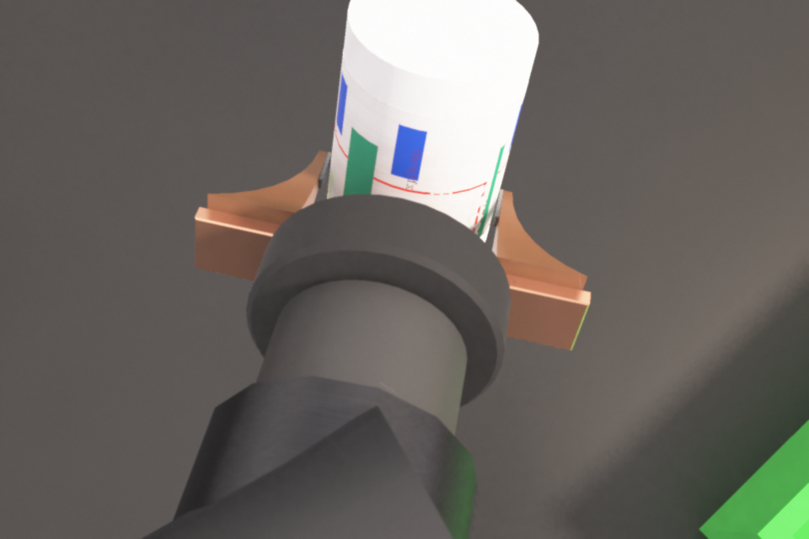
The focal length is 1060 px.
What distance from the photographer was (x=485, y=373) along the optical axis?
1.098ft

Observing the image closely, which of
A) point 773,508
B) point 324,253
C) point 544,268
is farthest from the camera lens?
point 773,508

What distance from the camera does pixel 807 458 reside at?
1.955 ft

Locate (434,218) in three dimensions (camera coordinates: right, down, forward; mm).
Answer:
(9, -15, 318)

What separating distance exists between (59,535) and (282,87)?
328 mm

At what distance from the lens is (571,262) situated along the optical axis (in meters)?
0.702

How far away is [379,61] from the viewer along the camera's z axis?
0.329m

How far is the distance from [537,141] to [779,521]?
0.970ft

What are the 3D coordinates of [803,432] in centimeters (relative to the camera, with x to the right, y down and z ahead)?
(24.7, 10.1, 65.9)

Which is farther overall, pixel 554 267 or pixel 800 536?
pixel 800 536

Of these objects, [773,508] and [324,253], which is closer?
[324,253]

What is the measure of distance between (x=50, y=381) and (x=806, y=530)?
19.25 inches

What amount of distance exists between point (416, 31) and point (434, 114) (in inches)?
1.14

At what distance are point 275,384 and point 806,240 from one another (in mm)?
523

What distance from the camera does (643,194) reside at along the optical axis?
28.00 inches

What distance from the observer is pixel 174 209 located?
2.346 feet

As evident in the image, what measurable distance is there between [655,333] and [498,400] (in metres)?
0.111

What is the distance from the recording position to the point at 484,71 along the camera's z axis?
1.085 ft

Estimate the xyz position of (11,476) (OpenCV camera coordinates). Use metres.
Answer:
(-0.251, 0.132, 0.679)

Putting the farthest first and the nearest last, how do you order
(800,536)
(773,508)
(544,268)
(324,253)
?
(800,536), (773,508), (544,268), (324,253)

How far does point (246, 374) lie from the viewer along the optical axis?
69.0cm

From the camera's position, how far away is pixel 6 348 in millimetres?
697

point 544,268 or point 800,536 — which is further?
point 800,536
